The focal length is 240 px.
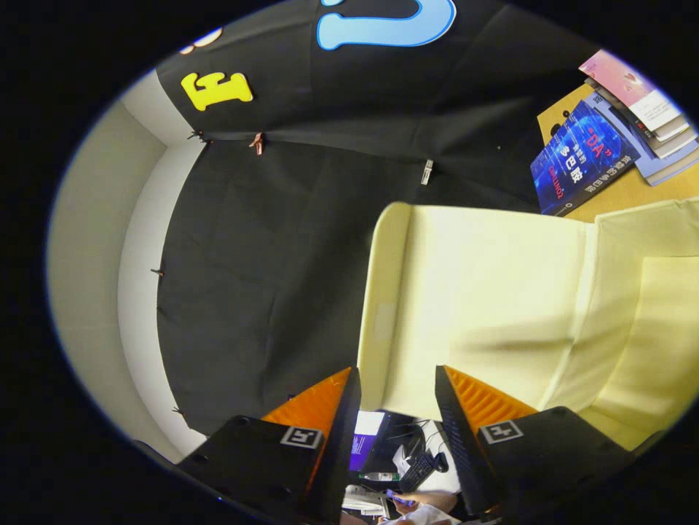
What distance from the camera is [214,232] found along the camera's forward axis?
88.8cm

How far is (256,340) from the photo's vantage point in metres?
0.779

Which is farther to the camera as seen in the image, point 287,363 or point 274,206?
point 274,206

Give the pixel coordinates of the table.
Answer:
(623,189)

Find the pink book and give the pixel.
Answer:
(629, 87)

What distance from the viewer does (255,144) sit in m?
0.922

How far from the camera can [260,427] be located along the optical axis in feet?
0.262

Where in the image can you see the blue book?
[583,157]

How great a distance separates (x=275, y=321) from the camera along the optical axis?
0.780 meters

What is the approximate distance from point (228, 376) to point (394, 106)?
1.254 metres

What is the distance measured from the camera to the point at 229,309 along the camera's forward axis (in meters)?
0.814

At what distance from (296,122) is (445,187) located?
65.2cm

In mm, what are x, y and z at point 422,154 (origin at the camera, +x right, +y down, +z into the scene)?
(243, -449, 751)

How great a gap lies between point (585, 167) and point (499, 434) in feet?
1.457

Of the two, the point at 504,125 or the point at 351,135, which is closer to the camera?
the point at 504,125

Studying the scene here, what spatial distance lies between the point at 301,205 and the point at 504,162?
74.6 cm

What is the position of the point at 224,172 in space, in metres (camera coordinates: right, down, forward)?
(-0.609, -0.476, 0.939)

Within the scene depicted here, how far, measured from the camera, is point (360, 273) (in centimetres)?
76.8

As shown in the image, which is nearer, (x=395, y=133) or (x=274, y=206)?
(x=395, y=133)

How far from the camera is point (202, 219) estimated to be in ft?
3.003
